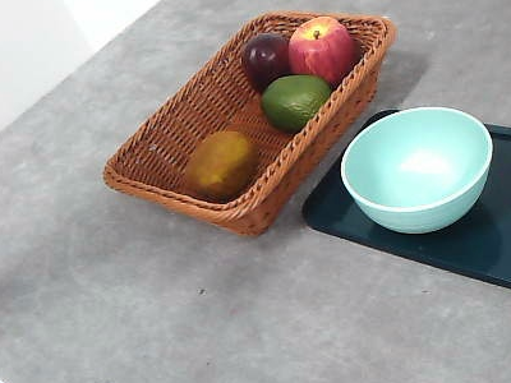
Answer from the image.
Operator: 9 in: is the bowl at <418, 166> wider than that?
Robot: No
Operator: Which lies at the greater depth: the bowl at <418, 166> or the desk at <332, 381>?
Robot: The bowl is deeper.
